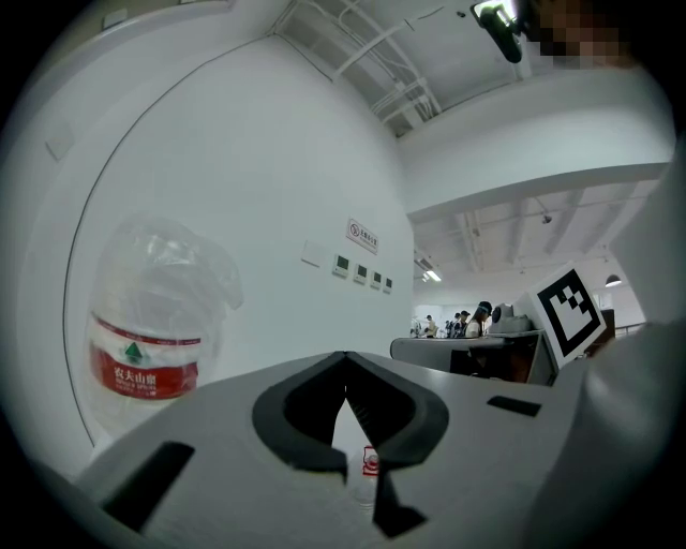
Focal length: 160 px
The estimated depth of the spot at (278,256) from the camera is 53.5 cm.
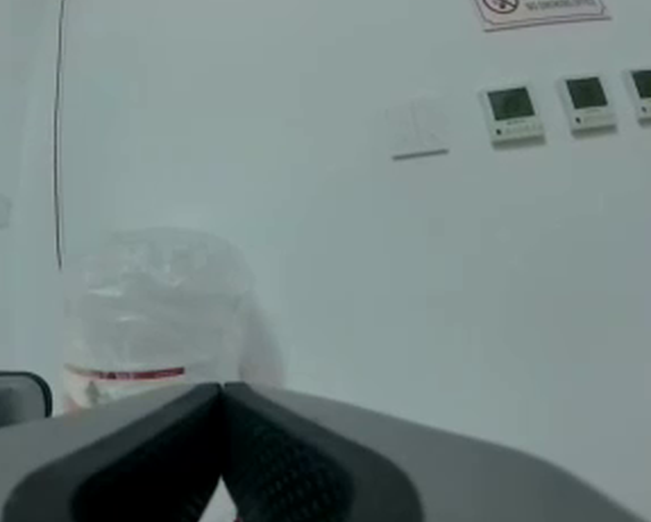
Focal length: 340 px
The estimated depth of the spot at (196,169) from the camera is 59.2 cm.
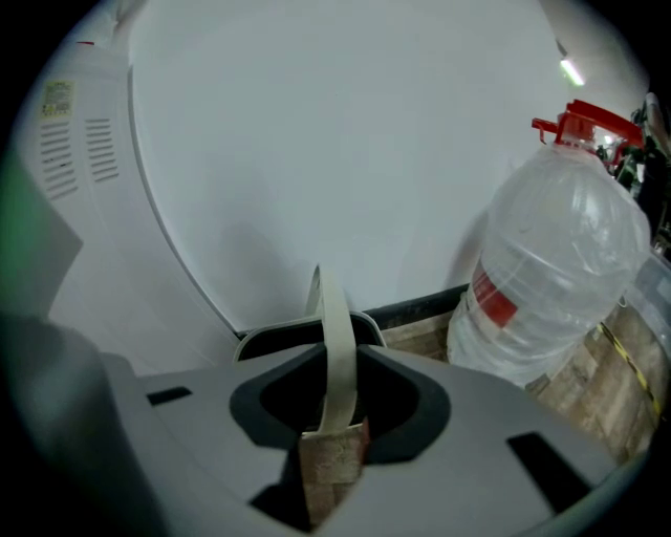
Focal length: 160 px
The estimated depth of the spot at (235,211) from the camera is 23.6 cm.
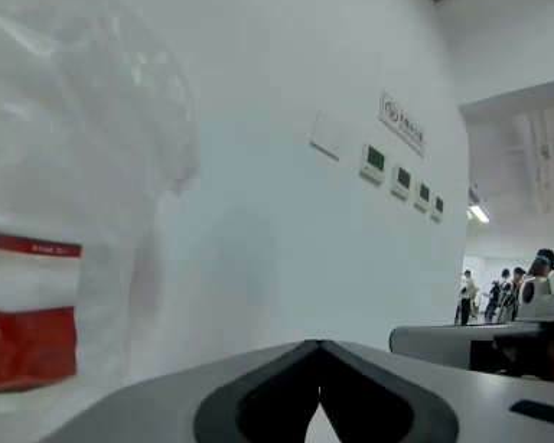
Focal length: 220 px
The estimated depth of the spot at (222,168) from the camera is 37.6 cm.
